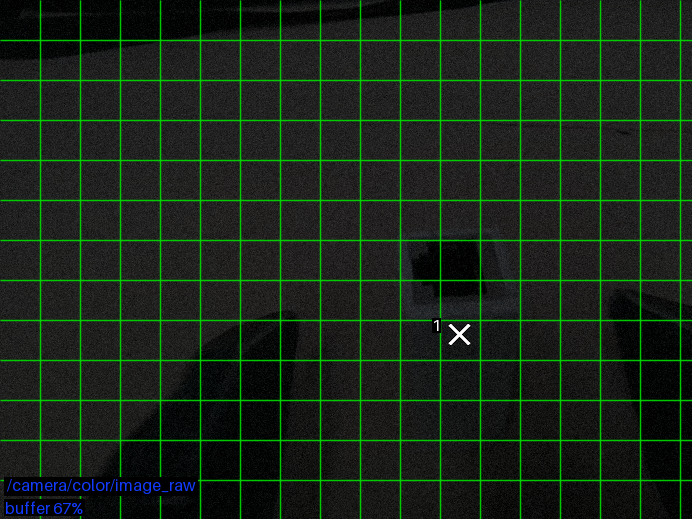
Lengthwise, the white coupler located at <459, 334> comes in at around 39 millimeters.
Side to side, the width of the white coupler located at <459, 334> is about 16 millimeters.
